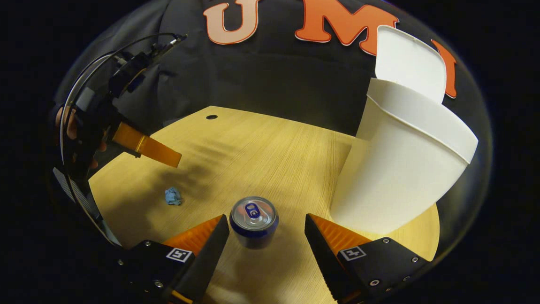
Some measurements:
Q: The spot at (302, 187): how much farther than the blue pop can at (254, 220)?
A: 185mm.
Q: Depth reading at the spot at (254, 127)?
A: It's 556mm away.
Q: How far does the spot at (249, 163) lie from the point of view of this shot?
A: Depth: 394mm.
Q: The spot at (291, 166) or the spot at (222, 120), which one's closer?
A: The spot at (291, 166) is nearer.
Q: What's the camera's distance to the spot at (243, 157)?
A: About 411mm.
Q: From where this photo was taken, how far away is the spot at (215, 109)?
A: Around 687mm.
